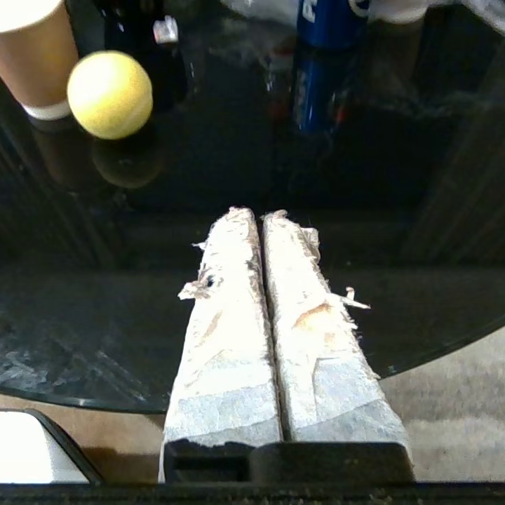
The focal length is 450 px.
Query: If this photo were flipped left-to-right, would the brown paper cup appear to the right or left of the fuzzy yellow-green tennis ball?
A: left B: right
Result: B: right
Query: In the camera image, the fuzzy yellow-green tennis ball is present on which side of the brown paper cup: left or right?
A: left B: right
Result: B: right
